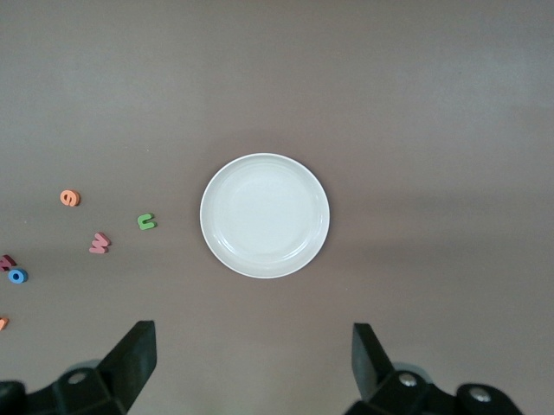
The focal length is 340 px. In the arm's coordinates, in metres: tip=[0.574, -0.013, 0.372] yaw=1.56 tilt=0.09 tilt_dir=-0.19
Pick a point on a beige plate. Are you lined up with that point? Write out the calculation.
Beige plate: at (264, 215)
Spot straight below the gripper: (273, 200)
Error right in the picture ≈ -0.015 m
Error up in the picture ≈ -0.025 m
Picture right, in the arm's axes = (cos(yaw), sin(yaw)) = (cos(1.56), sin(1.56)) = (0.011, 1.000)
Picture up, in the arm's axes = (-sin(yaw), cos(yaw)) = (-1.000, 0.011)
Move = error right * picture right + error up * picture up = -0.015 * (0.011, 1.000) + (-0.025) * (-1.000, 0.011) = (0.025, -0.015) m
New position = tip + move = (0.574, -0.013) + (0.025, -0.015) = (0.599, -0.028) m
Length of the move = sqrt(0.025^2 + (-0.015)^2) = 0.029 m
Lined up (within 0.02 m)? 0.029 >= 0.02, so no
